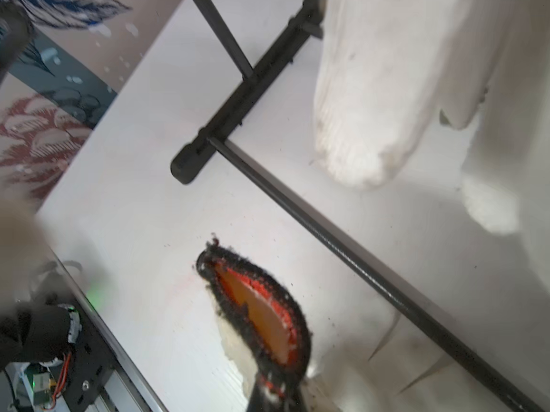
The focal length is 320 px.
Input: What's the camera depth reading for the spot at x=68, y=119?
A. 13.2 cm B. 28.5 cm C. 61.6 cm
Output: C
Input: Give me the depth of the spot at x=219, y=361.
A. 32.3 cm B. 20.3 cm
Output: A
Input: Please tell me the depth of the spot at x=108, y=158 as seen from the camera.
A. 34.6 cm B. 53.7 cm
Output: B
Input: I want to know how far the spot at x=98, y=301 is from the camera.
A. 42.7 cm B. 71.1 cm C. 25.6 cm
Output: A
Input: Depth to the spot at x=144, y=269, please.
A. 59.2 cm B. 28.6 cm C. 41.2 cm D. 85.1 cm
Output: C
Input: Depth of the spot at x=128, y=391 from the viewer?
A. 35.7 cm B. 259.4 cm C. 69.2 cm D. 133.9 cm
Output: A
